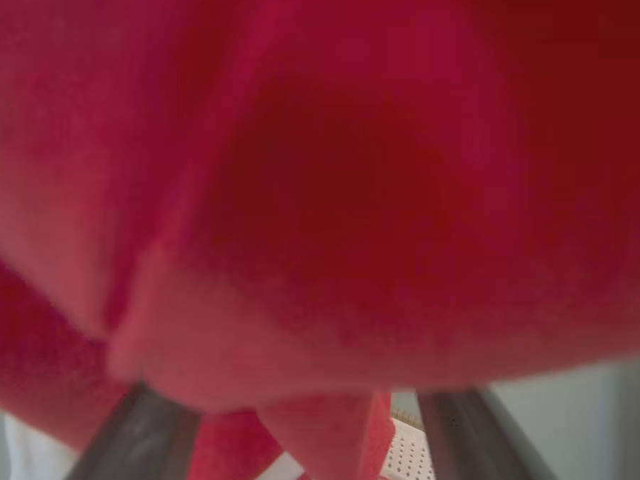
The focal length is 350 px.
Query: Measured from the camera, is point [555, 389] farther than point [609, 441]?
Result: Yes
Query: How far is point [555, 389] to point [586, 403]? A rough figure will do.
Result: Approx. 4 cm
Query: Which object lies further away from the lens, point [413, 447] or point [586, 403]?
Result: Point [586, 403]
